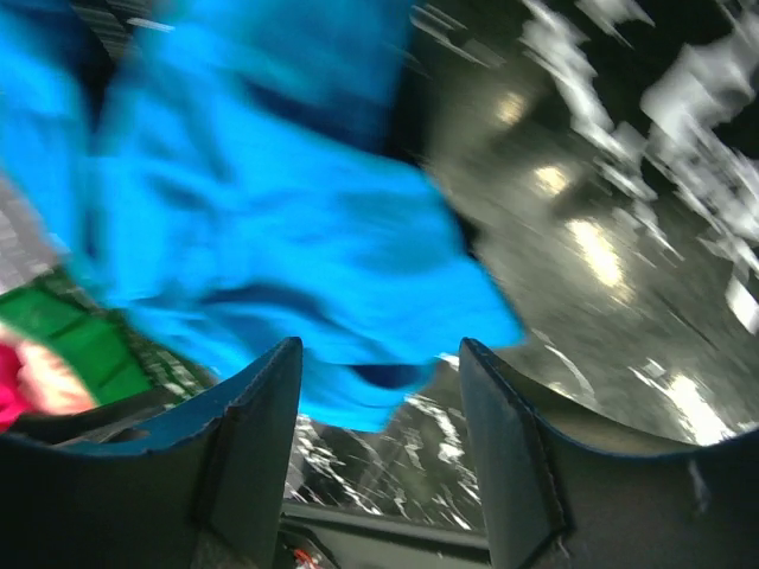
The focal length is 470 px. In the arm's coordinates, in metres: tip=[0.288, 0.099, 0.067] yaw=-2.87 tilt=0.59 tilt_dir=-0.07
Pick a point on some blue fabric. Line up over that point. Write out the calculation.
Blue fabric: pixel (241, 225)
Where the gripper would land: (454, 263)
Gap right in the picture ≈ -0.098 m
Gap up in the picture ≈ -0.003 m
Picture right, in the arm's axes = (cos(yaw), sin(yaw)) = (cos(-2.87), sin(-2.87)) = (-0.963, -0.268)
Picture up, in the arm's axes = (-sin(yaw), cos(yaw)) = (0.268, -0.963)
Move = gap right * picture right + gap up * picture up = -0.098 * (-0.963, -0.268) + (-0.003) * (0.268, -0.963) = (0.094, 0.029) m
New position = tip + move = (0.288, 0.099) + (0.094, 0.029) = (0.382, 0.128) m
Distance to move = sqrt(0.094^2 + 0.029^2) = 0.098 m
Lined up before the move (within 0.02 m)? 0.098 >= 0.02, so no
